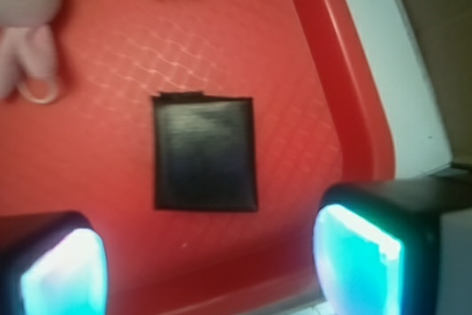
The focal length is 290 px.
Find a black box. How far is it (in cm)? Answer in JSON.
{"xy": [205, 151], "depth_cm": 11.5}
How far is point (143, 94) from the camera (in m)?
0.139
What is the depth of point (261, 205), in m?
0.141
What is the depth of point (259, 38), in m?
0.143
